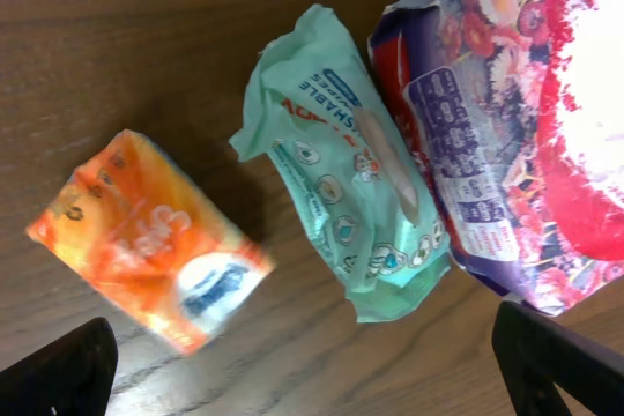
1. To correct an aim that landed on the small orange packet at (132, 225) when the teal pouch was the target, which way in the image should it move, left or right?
right
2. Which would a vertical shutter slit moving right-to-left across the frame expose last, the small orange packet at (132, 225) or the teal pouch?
the small orange packet
